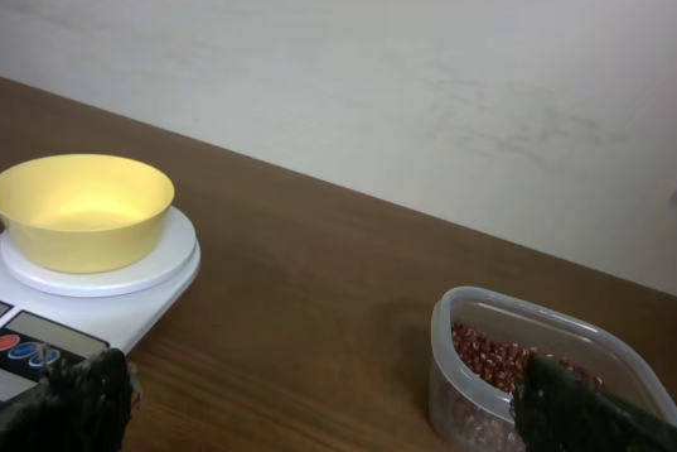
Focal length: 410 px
Horizontally in the image, which side of the gripper is the pale yellow bowl near <82, 203> on?
Left
Would advancing the gripper 10 centimetres along its pointing direction leave the fingertips short of the point level with the pale yellow bowl near <82, 203>?
Yes
From the white scale near <9, 306> to the pale yellow bowl near <82, 203>: what is the 3D move in camera-relative left/right, up/down and forward/back?
0.2 centimetres right, then 7.2 centimetres up, then 7.9 centimetres forward
